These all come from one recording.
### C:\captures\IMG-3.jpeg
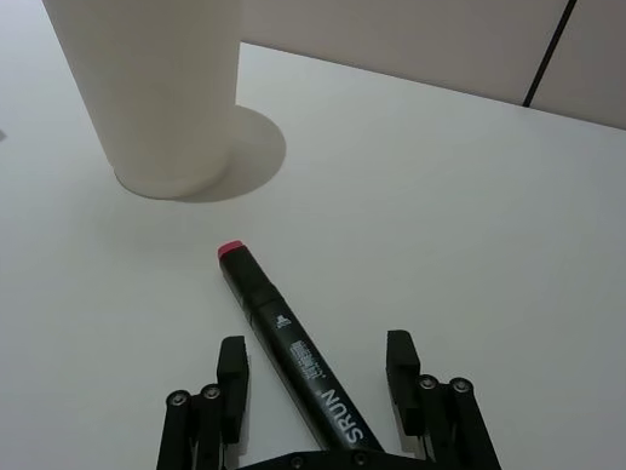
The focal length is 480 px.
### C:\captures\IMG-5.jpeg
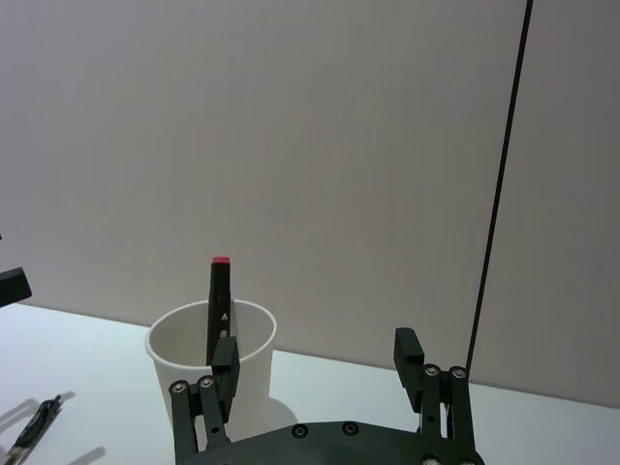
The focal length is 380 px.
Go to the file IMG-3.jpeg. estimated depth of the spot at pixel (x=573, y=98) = 33.1 cm.
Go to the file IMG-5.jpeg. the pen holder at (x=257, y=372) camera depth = 24.6 cm.
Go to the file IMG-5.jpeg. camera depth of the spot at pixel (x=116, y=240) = 46.0 cm.
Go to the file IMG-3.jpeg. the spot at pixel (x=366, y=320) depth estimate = 21.7 cm.
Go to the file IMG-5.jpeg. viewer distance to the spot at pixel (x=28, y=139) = 43.6 cm.
